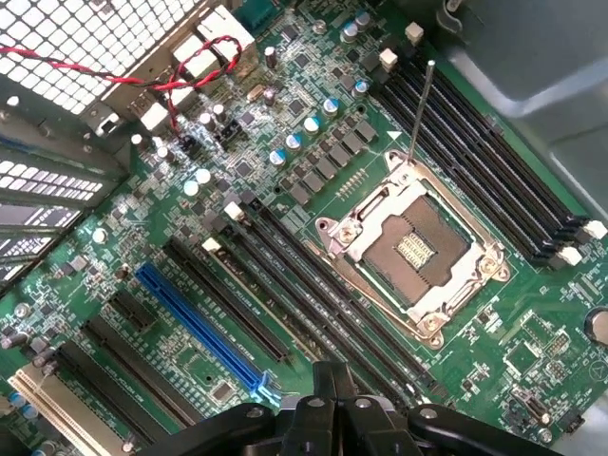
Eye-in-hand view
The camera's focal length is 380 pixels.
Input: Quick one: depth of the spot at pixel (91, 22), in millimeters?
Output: It's about 135mm away.
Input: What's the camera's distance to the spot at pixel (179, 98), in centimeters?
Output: Depth: 19.5cm.
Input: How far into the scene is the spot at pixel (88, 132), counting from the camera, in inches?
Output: Roughly 7.3in.
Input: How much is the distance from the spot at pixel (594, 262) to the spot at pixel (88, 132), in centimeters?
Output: Just about 29.4cm.
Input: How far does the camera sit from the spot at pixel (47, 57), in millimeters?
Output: Depth: 125mm.
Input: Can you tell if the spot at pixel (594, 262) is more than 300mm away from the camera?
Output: No.
